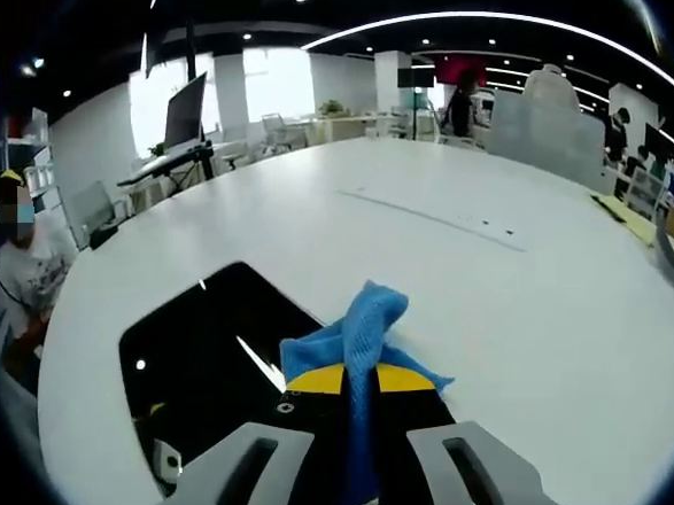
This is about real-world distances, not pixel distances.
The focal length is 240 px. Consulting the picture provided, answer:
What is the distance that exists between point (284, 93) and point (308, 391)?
18.498 ft

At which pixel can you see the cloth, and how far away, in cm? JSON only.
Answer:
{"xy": [362, 326], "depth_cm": 11.6}

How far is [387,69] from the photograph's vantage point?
4.73 m

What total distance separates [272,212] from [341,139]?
144.39 inches

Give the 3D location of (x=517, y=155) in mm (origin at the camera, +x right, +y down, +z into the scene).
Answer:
(617, -344, 618)

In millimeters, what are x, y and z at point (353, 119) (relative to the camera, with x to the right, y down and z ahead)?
(227, -2041, 3327)

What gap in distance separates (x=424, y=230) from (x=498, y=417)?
21.0 cm

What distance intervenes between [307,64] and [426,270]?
605.3 cm

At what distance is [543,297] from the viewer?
15.0 centimetres

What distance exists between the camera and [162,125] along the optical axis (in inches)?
115.36

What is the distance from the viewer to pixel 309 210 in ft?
1.09

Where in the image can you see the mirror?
[206, 356]

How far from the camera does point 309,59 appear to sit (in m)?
4.29

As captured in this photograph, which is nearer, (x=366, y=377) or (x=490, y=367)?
(x=366, y=377)

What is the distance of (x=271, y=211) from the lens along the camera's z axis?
348 mm

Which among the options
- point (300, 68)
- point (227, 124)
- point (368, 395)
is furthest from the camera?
point (300, 68)

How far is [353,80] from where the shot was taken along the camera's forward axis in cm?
517.9

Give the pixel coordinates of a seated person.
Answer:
(12, 264)

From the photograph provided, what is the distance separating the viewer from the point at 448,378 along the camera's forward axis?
4.35 inches

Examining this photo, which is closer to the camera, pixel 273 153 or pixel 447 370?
pixel 447 370
